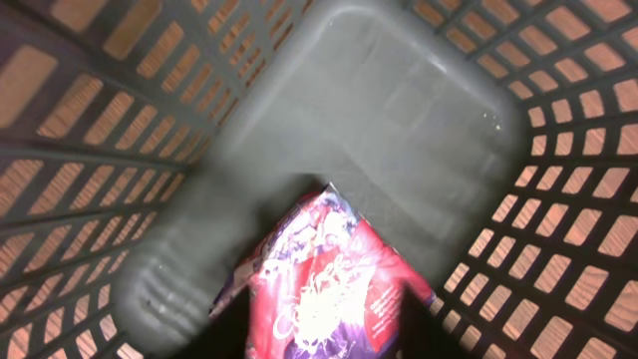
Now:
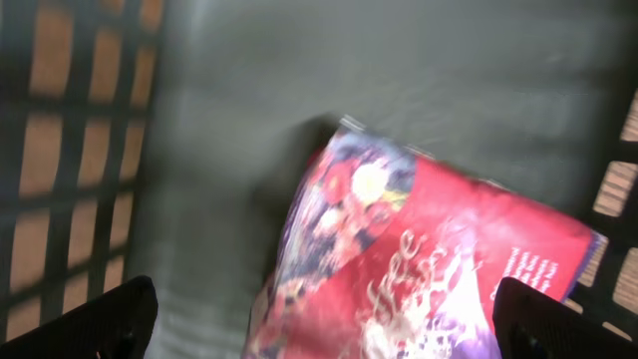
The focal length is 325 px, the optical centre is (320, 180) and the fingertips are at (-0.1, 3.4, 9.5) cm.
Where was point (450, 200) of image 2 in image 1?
[368, 248]
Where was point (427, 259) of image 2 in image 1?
[345, 274]
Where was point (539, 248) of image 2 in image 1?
[403, 290]
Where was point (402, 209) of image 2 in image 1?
[343, 242]
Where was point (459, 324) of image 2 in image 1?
[348, 315]
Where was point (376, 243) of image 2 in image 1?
[324, 255]
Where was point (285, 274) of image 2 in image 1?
[271, 255]
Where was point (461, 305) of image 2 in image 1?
[357, 304]
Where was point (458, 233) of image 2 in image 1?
[366, 266]
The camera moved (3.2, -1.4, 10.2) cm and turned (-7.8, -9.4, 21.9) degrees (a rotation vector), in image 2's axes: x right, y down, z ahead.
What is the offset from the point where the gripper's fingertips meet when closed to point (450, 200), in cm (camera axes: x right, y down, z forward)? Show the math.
In image 1: (368, 248)
Lens distortion: small
Without the rotation = (368, 248) rotated by (7.8, 9.4, -21.9) degrees = (436, 172)
Shift in y = 172 - 200 = -28 px
Pixels from centre = 172 - 180 = -8 px
Depth = (focal length * move down - pixels from centre * move ahead) / shift = (325 * (-1.4) - (-8) * 10.2) / (-28) = (-455 - (-81.6)) / (-28) = -373.4 / (-28) = 13.3 cm
Right of the camera = (x - centre x) * depth / focal length = (450 - 320) * 13.3 / 325 = 5.3 cm
Down from the camera = (y - centre y) * depth / focal length = (200 - 180) * 13.3 / 325 = 0.8 cm
Offset = (right, down, depth) - fingertips = (5.3, 0.8, 13.3) - (-0.1, 3.4, 9.5) = (5.4, -2.6, 3.8) cm
If I closed now, would that point be between the fingertips? no
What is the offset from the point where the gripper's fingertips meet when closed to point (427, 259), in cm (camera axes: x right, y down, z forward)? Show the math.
In image 1: (345, 274)
Lens distortion: small
Without the rotation = (345, 274) rotated by (7.8, 9.4, -21.9) degrees = (423, 205)
Shift in y = 205 - 259 = -54 px
Pixels from centre = 205 - 180 = 25 px
Depth = (focal length * move down - pixels from centre * move ahead) / shift = (325 * (-1.4) - 25 * 10.2) / (-54) = (-455 - 255) / (-54) = -710 / (-54) = 13.1 cm
Right of the camera = (x - centre x) * depth / focal length = (427 - 320) * 13.1 / 325 = 4.3 cm
Down from the camera = (y - centre y) * depth / focal length = (259 - 180) * 13.1 / 325 = 3.2 cm
Offset = (right, down, depth) - fingertips = (4.3, 3.2, 13.1) - (-0.1, 3.4, 9.5) = (4.4, -0.2, 3.6) cm
If I closed now, would that point be between the fingertips? no
